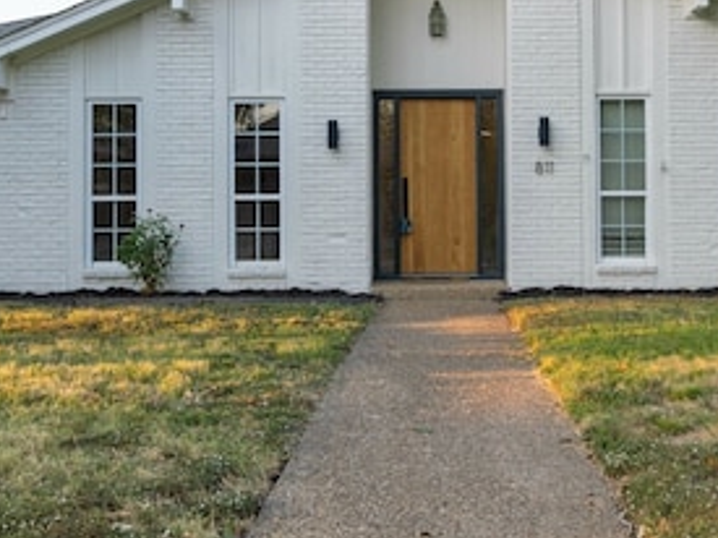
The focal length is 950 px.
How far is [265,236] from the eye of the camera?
12.4 meters

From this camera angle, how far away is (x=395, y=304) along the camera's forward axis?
1130cm

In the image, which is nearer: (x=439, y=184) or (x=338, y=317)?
(x=338, y=317)

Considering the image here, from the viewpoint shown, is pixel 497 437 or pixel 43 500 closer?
pixel 43 500

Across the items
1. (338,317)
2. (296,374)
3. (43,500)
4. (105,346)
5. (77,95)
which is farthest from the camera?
(77,95)

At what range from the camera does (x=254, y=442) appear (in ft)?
17.0

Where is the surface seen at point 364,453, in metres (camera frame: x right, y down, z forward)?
(0.04, 0.95, 5.12)

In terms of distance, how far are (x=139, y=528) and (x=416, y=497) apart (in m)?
1.22

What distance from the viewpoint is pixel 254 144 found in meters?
12.3

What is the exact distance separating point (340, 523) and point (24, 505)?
1.29 metres

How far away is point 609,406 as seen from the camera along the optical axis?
18.7ft

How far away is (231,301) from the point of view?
455 inches

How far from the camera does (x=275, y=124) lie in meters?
12.2

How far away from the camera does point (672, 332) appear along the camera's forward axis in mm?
8242

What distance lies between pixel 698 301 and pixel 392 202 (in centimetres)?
434

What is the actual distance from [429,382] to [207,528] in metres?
3.18

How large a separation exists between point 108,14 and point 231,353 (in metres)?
6.05

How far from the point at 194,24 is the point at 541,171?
15.7 feet

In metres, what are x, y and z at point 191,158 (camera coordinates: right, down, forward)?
(-2.09, -1.43, 12.21)

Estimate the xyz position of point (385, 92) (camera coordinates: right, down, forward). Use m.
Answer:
(0.37, -2.41, 12.82)

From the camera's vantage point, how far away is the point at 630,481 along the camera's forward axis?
4.33 m

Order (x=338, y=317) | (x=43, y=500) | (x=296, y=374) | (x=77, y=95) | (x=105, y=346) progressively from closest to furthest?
(x=43, y=500) → (x=296, y=374) → (x=105, y=346) → (x=338, y=317) → (x=77, y=95)

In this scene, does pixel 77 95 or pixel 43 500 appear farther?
pixel 77 95
